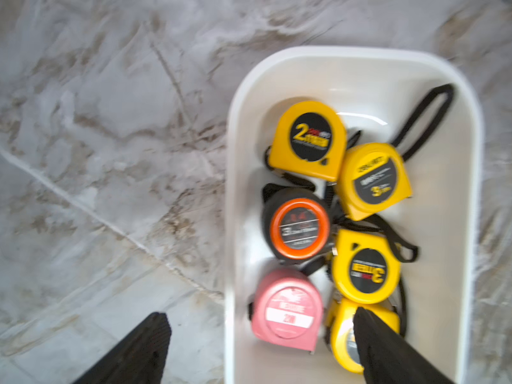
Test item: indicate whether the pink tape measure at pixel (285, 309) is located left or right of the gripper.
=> right
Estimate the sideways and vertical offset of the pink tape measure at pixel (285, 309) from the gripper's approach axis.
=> 20 millimetres to the right and 70 millimetres down
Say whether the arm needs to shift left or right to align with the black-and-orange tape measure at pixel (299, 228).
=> right
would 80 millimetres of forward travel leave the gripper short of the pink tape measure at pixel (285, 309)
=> nope
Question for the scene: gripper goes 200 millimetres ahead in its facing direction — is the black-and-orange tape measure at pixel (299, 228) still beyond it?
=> nope
